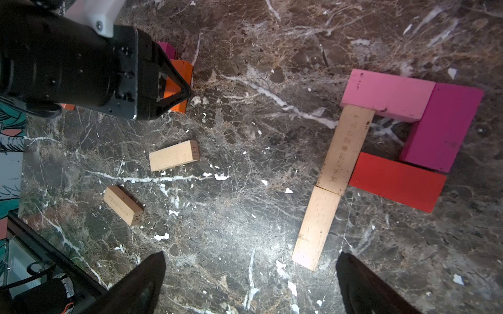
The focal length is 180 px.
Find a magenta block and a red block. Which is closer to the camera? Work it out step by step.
Magenta block: at (168, 46), depth ≈ 23.9 cm
Red block: at (411, 185), depth ≈ 14.2 cm
Depths: 14.2 < 23.9
Answer: red block
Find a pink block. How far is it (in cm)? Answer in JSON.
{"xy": [397, 96], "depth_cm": 14.5}
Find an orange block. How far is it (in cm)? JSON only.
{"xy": [182, 66], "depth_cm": 22.9}
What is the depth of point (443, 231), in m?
0.15
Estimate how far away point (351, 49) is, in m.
0.17
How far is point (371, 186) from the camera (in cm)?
15.2
